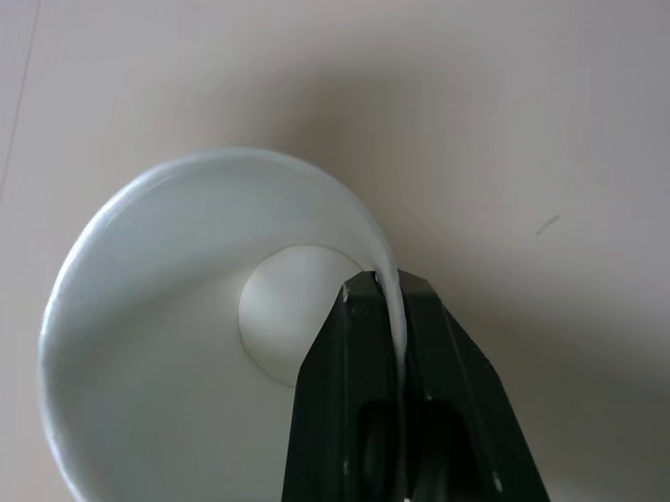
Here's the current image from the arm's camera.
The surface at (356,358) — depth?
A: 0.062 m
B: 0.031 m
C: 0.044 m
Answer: A: 0.062 m
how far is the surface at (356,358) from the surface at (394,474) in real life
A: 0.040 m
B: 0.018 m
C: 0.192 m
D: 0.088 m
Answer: B: 0.018 m
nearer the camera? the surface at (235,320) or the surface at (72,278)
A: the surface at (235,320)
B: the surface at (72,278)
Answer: B: the surface at (72,278)
